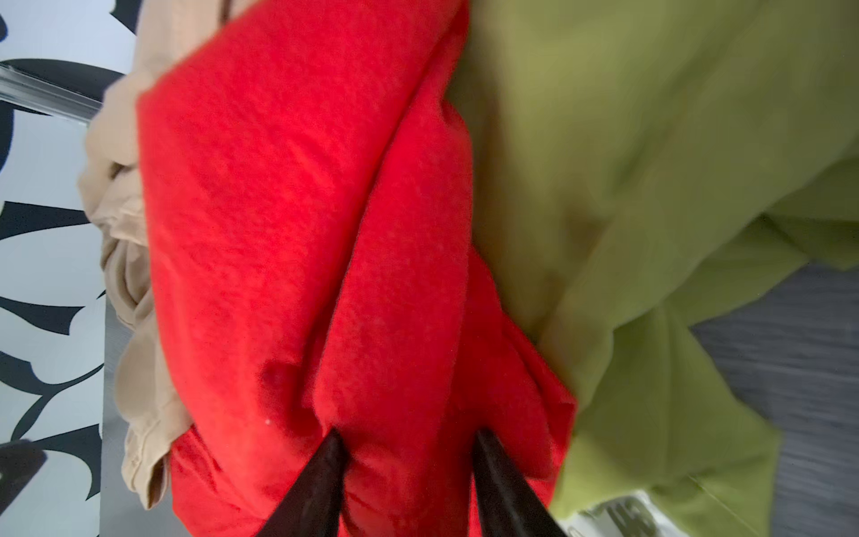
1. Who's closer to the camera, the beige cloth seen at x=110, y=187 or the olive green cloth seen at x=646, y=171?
the olive green cloth
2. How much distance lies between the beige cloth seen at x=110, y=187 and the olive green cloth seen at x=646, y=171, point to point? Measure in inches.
10.1 inches
